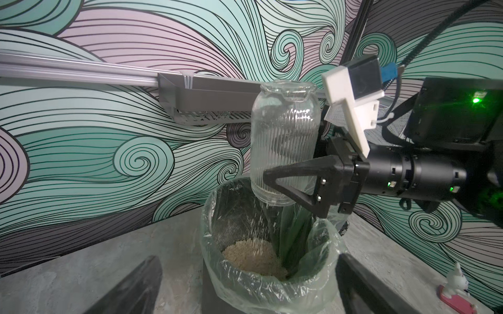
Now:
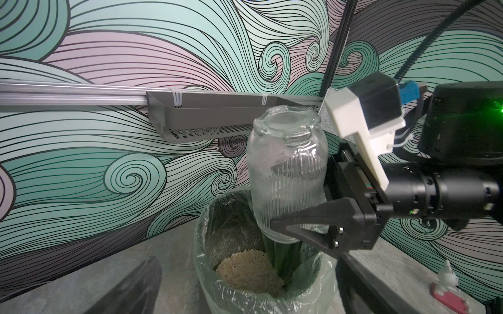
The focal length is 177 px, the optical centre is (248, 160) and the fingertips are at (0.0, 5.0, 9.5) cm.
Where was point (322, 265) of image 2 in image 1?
[331, 253]
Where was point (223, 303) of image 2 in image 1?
[228, 283]
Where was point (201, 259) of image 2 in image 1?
[207, 239]
